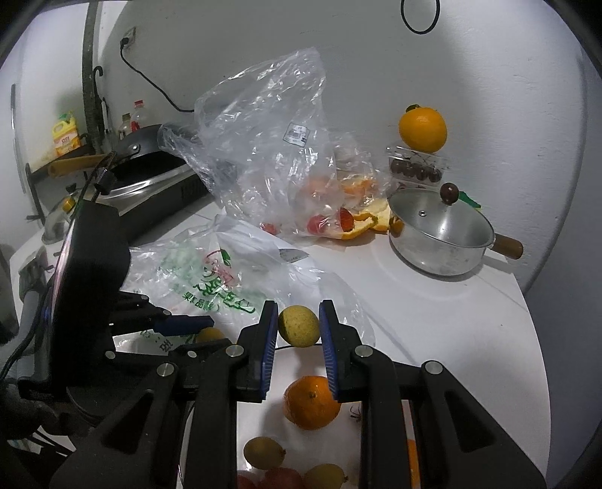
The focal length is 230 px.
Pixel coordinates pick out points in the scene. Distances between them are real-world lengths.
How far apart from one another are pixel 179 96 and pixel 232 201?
1.763ft

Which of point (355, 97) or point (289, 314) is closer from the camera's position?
point (289, 314)

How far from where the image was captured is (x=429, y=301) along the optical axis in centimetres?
23.7

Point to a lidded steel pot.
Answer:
[440, 233]

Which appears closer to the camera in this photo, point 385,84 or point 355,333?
point 355,333

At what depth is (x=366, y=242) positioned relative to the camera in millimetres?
335

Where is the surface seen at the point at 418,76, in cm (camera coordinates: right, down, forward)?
(27.2, -37.8, 36.1)

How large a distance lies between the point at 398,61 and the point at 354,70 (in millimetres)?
108

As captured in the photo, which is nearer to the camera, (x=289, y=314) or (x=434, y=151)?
(x=289, y=314)

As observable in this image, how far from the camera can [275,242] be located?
0.251 m

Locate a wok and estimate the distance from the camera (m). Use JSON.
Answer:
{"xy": [145, 141], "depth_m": 0.412}

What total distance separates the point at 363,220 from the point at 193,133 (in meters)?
0.401

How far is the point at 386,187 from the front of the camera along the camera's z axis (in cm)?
38.2

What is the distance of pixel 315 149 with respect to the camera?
299 mm

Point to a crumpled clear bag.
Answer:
[271, 158]

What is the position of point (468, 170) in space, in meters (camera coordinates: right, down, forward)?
(0.419, -0.184, 0.432)

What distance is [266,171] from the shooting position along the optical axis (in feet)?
1.000

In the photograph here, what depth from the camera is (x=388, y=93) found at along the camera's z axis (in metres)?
0.414

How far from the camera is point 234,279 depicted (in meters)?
0.246

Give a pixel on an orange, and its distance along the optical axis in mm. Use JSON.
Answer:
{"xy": [423, 130], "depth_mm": 330}

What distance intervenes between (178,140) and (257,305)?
379 mm
